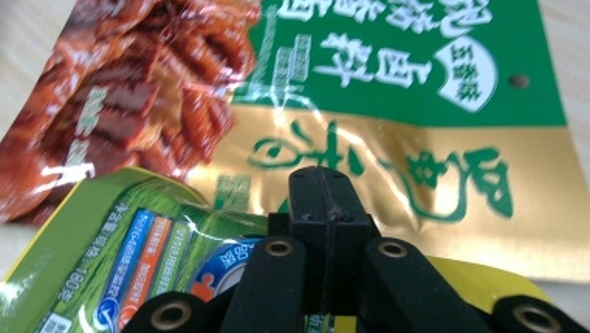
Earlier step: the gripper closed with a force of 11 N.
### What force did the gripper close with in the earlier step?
11 N

### How much larger is the depth of the point located at column 130, row 92 than that of the yellow-green packet located at column 107, row 268, in mm? A rough figure will do. Leave out the unit.
46

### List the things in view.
Two food packets, a black gripper, a pale surface

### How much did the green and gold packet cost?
I can't tell its price from the photo.

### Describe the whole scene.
Two shiny packets with Chinese writing lie on a pale surface. One is green and gold with a picture of glossy brown food, and the other is yellow-green with colored stripes. A black gripper reaches in from the bottom of the photo.

### Measure how much further back point column 253, row 205 is relative to point column 124, row 234. Give it in mm. A rough figure will do. Leave out the unit.
26

### Compare the depth of point column 34, row 36 and point column 234, row 228; which is closer to the camera?
point column 234, row 228

